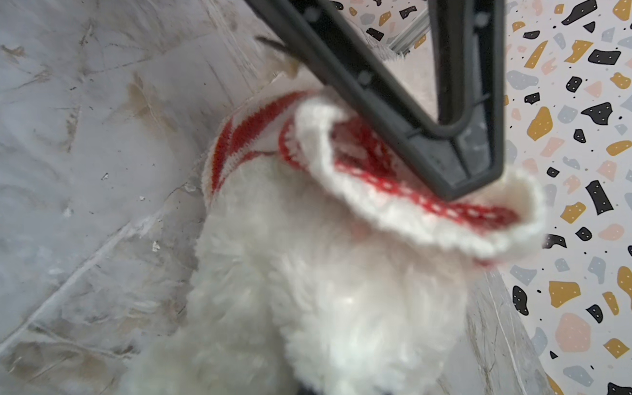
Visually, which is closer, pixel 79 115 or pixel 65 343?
pixel 65 343

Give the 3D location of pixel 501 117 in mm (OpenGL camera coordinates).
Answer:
(39, 16, -63)

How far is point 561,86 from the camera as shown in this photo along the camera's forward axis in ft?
1.886

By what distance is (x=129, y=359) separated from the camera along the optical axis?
202 millimetres

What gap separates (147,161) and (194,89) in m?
0.094

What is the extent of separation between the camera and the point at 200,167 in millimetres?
283

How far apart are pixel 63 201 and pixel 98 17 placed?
0.535 feet

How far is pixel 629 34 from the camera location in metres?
0.501

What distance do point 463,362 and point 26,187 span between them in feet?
1.461

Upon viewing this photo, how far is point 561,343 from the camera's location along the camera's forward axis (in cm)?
56.2

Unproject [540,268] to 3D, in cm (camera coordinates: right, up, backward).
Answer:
(42.3, -12.2, -59.0)

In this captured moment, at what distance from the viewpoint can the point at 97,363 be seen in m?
0.193

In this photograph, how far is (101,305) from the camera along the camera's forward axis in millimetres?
204

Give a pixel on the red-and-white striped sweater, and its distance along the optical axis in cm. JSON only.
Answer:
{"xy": [388, 199], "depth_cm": 7.3}

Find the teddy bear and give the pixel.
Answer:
(328, 304)

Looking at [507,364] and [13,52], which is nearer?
[13,52]

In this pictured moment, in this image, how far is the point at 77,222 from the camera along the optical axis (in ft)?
0.698

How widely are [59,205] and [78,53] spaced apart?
0.395 feet
